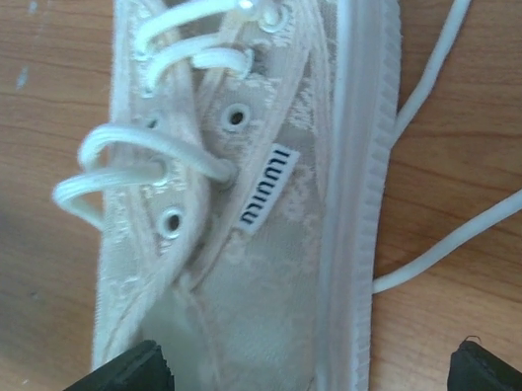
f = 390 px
Question: Suppose the ribbed pale sole near (362,56) and the cream canvas sneaker near (237,163) swapped spots. In the image, which side of the ribbed pale sole near (362,56) would the cream canvas sneaker near (237,163) then be on: left or right? Return JSON.
Answer: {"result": "right"}

Question: If the photo were cut along a vertical line running between the cream canvas sneaker near (237,163) and the ribbed pale sole near (362,56), which piece would hold the cream canvas sneaker near (237,163), the right or left one? Return JSON.
Answer: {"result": "left"}

